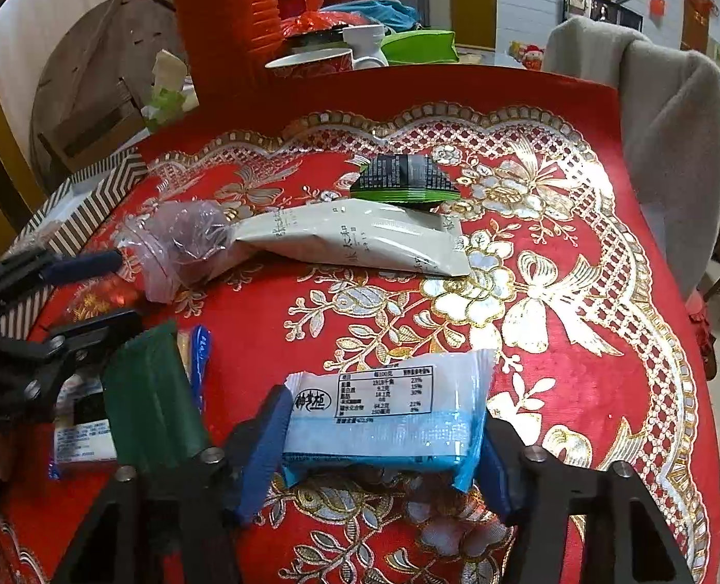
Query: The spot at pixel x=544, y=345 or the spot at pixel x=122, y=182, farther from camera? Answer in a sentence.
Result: I'd go with the spot at pixel x=122, y=182.
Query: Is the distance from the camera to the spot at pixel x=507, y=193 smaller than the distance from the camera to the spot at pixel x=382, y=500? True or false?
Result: False
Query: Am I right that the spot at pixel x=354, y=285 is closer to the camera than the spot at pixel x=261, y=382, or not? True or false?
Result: False
